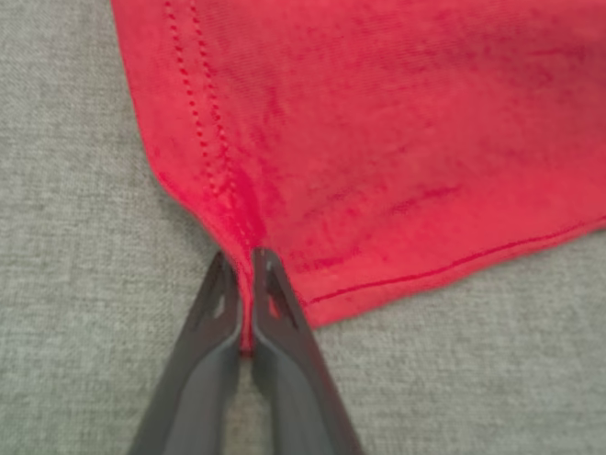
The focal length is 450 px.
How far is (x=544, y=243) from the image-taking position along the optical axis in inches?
4.49

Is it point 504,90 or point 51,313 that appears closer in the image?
point 51,313

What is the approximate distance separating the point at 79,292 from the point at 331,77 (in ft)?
0.235

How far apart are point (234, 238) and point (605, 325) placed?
8.4 cm

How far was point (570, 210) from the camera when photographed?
0.388 feet

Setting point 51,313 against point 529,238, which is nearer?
point 51,313

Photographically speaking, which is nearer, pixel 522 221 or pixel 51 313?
pixel 51 313

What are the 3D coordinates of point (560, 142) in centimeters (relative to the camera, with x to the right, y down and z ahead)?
(6.3, -2.1, 12.0)

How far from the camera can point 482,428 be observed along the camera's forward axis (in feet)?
0.302

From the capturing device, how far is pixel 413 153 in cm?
10.7

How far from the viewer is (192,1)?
9.8 cm

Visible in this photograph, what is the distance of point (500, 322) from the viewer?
102 millimetres

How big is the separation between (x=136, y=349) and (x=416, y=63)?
87 mm

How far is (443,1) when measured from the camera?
11.1 cm

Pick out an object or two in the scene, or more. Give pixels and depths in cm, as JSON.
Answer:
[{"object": "red cloth", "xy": [471, 87], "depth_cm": 11.1}]

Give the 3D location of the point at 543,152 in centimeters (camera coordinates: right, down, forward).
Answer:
(5.8, -1.8, 11.9)

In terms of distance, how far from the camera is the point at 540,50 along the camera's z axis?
11.6cm
